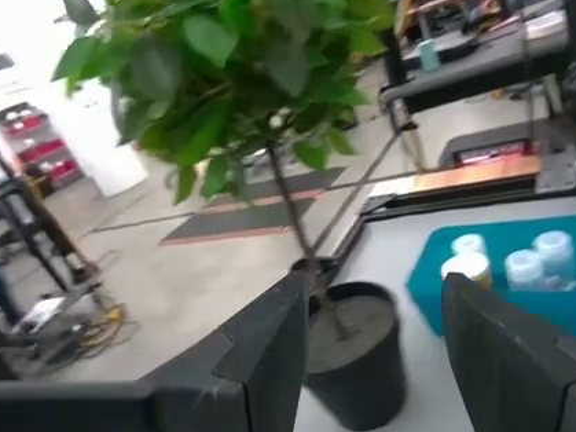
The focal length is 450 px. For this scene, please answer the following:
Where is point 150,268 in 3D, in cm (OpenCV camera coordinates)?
(-104.9, 40.7, 355.8)

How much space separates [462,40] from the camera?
39.30 inches

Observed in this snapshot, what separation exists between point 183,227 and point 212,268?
1150 mm

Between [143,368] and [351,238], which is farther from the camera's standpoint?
[143,368]

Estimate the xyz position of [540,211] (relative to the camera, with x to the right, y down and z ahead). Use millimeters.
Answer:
(349, -7, 579)

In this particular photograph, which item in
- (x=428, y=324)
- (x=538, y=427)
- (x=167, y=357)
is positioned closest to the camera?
(x=538, y=427)

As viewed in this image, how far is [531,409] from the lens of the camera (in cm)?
6.2

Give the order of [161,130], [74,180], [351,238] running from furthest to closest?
[74,180] > [351,238] > [161,130]

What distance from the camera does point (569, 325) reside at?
0.377 m

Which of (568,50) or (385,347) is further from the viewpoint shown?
(568,50)

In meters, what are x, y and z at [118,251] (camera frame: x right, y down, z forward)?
(-1.541, 0.322, 4.270)

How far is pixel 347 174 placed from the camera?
3.607 metres

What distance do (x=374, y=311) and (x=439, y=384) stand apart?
0.095 metres

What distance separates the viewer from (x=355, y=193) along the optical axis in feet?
10.482

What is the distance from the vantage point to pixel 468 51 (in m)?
0.959

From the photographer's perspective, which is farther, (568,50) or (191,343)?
(191,343)

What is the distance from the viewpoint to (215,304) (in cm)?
262.8

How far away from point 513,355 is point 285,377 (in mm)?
39

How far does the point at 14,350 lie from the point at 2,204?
0.950m

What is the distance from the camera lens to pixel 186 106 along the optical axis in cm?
25.0

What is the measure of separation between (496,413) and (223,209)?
4.102 m

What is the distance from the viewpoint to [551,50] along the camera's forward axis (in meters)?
0.747

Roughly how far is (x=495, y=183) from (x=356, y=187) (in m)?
2.586
